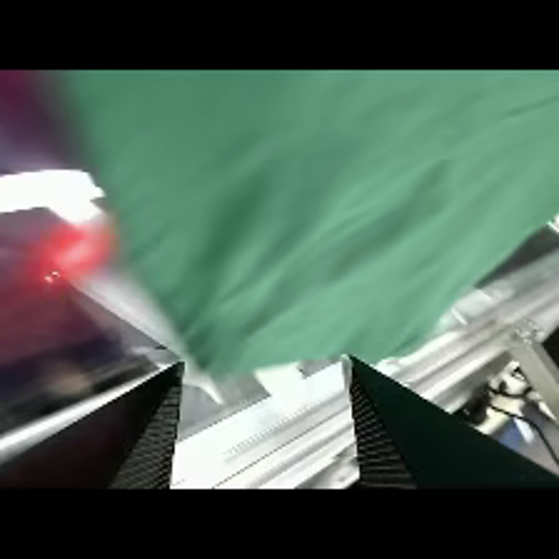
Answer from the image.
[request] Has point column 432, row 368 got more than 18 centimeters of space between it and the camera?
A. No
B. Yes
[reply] B
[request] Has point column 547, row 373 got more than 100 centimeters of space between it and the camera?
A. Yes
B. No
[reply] B
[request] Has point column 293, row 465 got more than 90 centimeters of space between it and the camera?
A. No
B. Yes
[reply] A
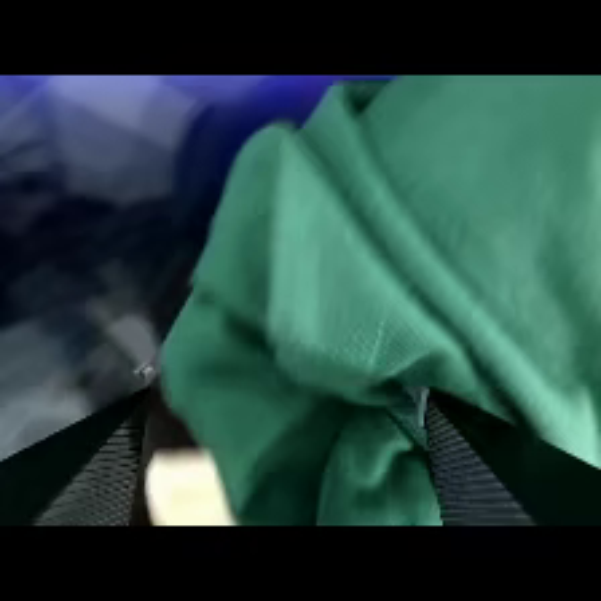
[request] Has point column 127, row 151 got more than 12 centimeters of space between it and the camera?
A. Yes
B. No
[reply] A
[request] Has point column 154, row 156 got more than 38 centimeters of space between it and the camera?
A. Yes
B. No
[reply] B
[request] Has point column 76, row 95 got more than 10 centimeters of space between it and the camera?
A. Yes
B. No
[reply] A
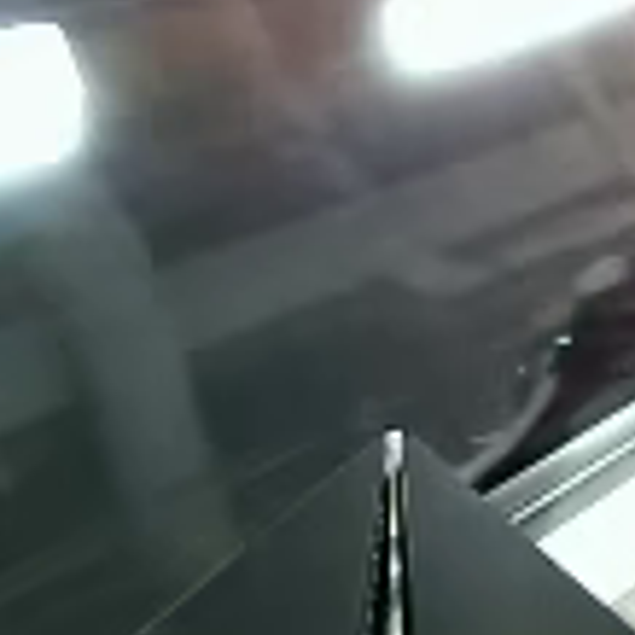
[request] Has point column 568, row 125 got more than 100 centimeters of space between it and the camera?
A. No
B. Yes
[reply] A
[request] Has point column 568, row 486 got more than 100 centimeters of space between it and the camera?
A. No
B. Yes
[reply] A
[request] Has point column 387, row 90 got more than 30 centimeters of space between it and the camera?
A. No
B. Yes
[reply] B
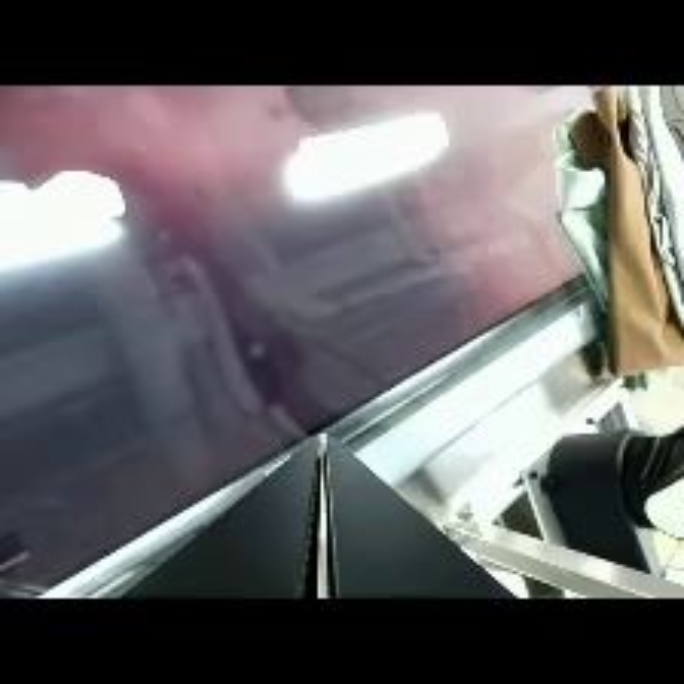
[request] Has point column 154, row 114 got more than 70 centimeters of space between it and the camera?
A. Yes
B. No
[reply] B
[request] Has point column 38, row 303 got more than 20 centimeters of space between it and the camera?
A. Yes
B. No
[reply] A
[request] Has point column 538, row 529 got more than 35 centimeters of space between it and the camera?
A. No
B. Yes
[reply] B
